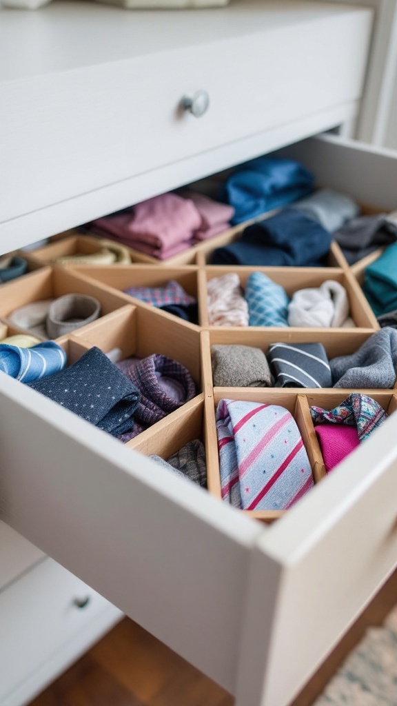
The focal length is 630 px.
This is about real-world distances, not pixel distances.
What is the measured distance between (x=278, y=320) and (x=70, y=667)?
26.0 inches

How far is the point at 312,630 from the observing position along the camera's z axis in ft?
1.45

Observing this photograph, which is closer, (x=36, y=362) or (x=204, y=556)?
(x=204, y=556)

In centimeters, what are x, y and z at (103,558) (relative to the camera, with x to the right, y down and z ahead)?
(-8, 16, 51)

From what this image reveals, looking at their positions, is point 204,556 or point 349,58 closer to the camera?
point 204,556

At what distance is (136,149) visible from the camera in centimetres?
78

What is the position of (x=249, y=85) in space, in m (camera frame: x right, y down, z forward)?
(0.07, -0.38, 0.90)

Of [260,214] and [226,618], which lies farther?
[260,214]

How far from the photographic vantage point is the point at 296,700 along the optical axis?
39.8 inches

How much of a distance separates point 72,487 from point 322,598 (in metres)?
0.20

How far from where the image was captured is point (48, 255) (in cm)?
96

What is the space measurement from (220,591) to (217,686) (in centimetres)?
72

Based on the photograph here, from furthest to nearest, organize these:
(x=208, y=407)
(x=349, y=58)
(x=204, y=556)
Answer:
(x=349, y=58)
(x=208, y=407)
(x=204, y=556)

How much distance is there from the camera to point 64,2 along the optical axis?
3.45 feet

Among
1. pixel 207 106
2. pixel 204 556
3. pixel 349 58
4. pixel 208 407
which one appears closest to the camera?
pixel 204 556

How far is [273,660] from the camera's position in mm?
402

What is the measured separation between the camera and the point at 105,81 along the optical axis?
27.6 inches

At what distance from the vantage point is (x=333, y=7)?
111cm

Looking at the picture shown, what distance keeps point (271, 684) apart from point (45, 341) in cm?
44

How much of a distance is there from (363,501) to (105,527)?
0.64 ft

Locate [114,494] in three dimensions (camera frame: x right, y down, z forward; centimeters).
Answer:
(-6, 10, 44)

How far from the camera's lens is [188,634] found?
470 mm

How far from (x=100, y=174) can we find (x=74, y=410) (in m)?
0.30
